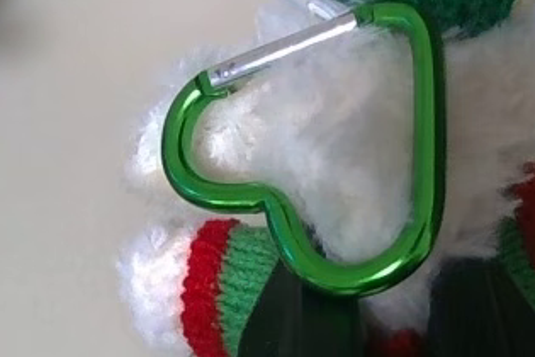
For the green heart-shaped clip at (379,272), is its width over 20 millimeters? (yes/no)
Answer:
Yes
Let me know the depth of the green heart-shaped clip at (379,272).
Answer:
I'd estimate 8.1 centimeters.
